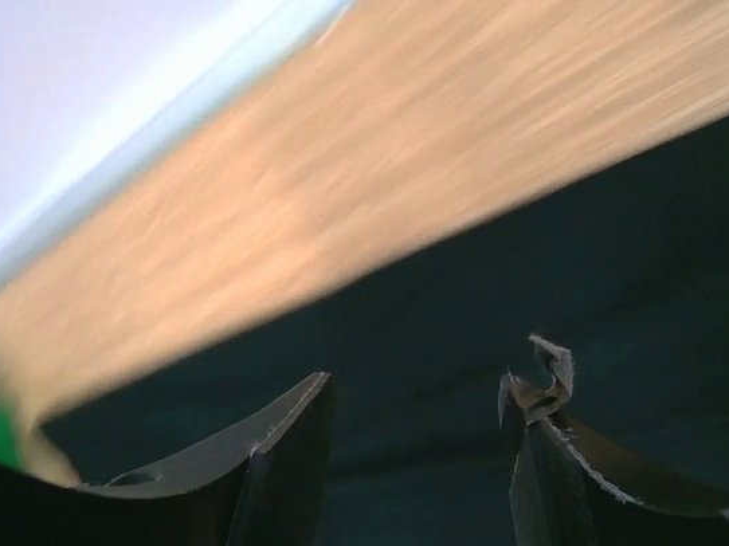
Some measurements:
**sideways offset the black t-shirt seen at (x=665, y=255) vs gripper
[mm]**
124mm right

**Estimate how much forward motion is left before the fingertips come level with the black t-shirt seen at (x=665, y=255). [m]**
0.113m

